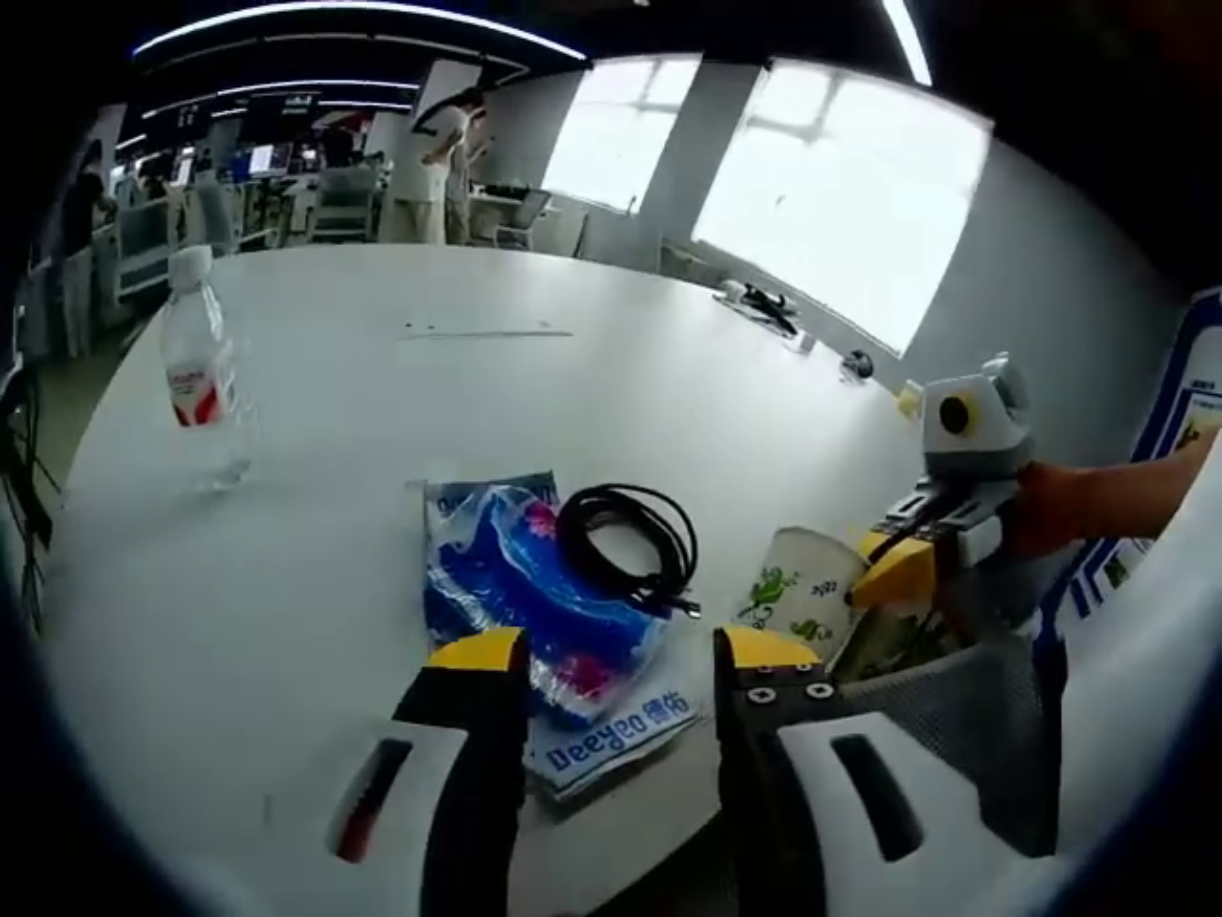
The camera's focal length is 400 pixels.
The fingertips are five inches off the table.
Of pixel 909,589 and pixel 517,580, pixel 517,580 is lower.
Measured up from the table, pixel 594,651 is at one inch.
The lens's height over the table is nine inches.
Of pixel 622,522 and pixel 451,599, pixel 451,599 is higher.
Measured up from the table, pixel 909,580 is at six inches.
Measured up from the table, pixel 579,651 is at one inch.
